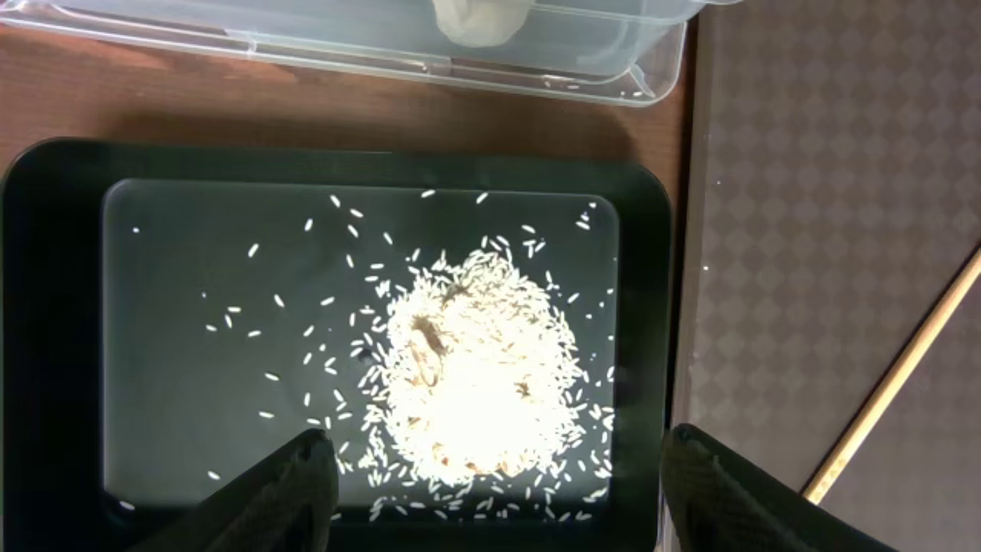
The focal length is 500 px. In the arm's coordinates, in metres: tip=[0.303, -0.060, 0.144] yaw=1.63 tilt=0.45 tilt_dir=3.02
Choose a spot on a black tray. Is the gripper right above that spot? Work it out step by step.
Black tray: pixel (59, 393)
Spot straight below the gripper: (465, 343)
Offset right in the image ≈ -0.177 m
Offset up in the image ≈ -0.020 m
Image right, in the arm's axes = (cos(yaw), sin(yaw)) = (cos(1.63), sin(1.63)) = (-0.059, 0.998)
Image up, in the arm's axes = (-sin(yaw), cos(yaw)) = (-0.998, -0.059)
Move = offset right × image right + offset up × image up = -0.177 × (-0.059, 0.998) + (-0.020) × (-0.998, -0.059) = (0.030, -0.175) m
Goal = tip + move = (0.303, -0.060) + (0.030, -0.175) = (0.333, -0.235) m
Distance to move = √(0.030² + (-0.175)²) = 0.178 m
Lined up (within 0.02 m)? 0.178 ≥ 0.02, so no
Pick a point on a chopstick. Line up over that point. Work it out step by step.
Chopstick: pixel (846, 446)
Spot straight below the gripper: (465, 343)
Offset right in the image ≈ 0.200 m
Offset up in the image ≈ -0.056 m
Image right, in the arm's axes = (cos(yaw), sin(yaw)) = (cos(1.63), sin(1.63)) = (-0.059, 0.998)
Image up, in the arm's axes = (-sin(yaw), cos(yaw)) = (-0.998, -0.059)
Move = offset right × image right + offset up × image up = 0.200 × (-0.059, 0.998) + (-0.056) × (-0.998, -0.059) = (0.044, 0.203) m
Goal = tip + move = (0.303, -0.060) + (0.044, 0.203) = (0.347, 0.143) m
Distance to move = √(0.044² + 0.203²) = 0.208 m
Already lined up (within 0.02 m)? 0.208 ≥ 0.02, so no
